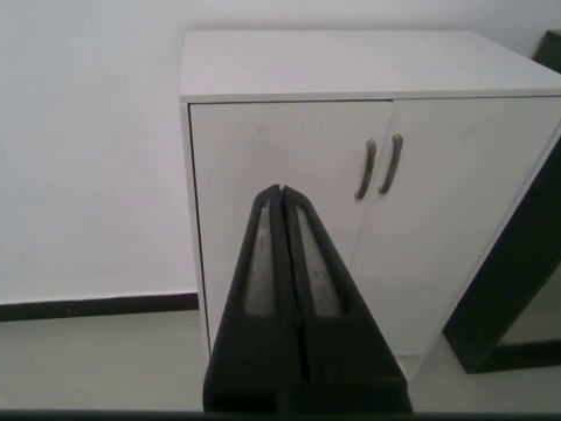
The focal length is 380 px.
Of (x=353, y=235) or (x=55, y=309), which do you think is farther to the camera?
(x=55, y=309)

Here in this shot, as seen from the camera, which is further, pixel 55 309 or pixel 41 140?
pixel 55 309

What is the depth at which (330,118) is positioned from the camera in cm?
44.4

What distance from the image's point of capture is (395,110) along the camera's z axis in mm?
456

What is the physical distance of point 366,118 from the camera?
1.485 ft

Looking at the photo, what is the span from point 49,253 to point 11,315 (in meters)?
0.247

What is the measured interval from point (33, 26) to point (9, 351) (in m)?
0.760

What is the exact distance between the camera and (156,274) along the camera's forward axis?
3.032 ft

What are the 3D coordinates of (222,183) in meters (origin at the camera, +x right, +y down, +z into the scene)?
(-0.072, -0.034, 0.468)

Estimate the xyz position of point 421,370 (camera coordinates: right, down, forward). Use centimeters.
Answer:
(34.1, 38.9, 96.0)

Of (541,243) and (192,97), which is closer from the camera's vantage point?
(192,97)

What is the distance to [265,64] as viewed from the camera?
1.584 ft

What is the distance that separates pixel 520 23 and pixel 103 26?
2.306 feet

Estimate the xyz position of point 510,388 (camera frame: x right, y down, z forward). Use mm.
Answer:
(551, 430, 964)

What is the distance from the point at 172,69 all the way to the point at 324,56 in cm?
26.4

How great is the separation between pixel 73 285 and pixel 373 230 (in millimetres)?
737

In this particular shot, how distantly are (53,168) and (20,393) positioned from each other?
0.536 meters

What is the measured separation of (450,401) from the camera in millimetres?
928

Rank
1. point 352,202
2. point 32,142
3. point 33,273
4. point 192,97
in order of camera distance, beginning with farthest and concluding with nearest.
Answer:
point 33,273 > point 32,142 > point 352,202 > point 192,97

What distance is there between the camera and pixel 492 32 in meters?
0.704

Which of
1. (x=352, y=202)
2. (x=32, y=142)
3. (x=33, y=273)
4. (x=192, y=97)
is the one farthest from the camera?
(x=33, y=273)

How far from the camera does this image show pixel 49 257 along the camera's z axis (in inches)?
32.87

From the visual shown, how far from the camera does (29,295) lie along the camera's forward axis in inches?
35.32
